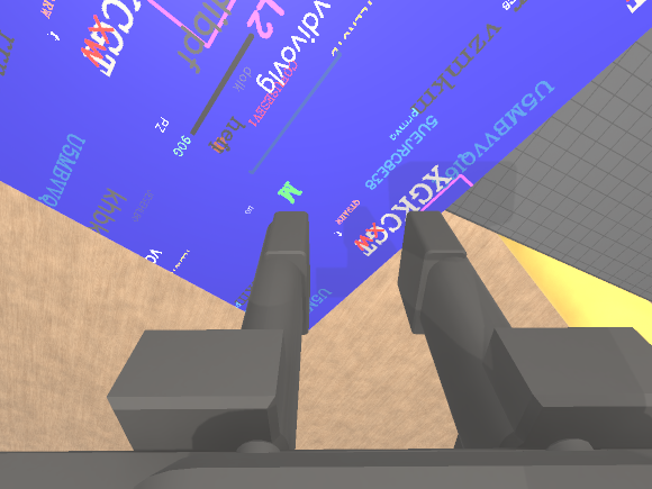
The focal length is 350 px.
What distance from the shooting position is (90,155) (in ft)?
0.62

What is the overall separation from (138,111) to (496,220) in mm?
209

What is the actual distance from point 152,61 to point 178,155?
0.152 feet

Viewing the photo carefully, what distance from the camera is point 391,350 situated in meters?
1.23

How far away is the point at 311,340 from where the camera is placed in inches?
47.10

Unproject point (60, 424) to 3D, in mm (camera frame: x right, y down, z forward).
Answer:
(-1118, 757, 1482)

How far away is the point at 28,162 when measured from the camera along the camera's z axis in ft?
0.62

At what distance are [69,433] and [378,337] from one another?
141.7cm

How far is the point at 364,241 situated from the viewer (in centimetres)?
22.1

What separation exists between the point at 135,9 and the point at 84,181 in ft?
0.32

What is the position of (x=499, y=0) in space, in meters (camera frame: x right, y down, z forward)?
(0.075, -0.106, 0.151)

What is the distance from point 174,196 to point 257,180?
0.165 feet

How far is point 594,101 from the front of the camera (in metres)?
0.18

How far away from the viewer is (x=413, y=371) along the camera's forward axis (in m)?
1.29

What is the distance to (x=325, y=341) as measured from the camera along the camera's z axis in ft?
3.94

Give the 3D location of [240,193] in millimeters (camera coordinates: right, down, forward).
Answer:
(-50, -29, 202)

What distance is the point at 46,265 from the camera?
3.325ft
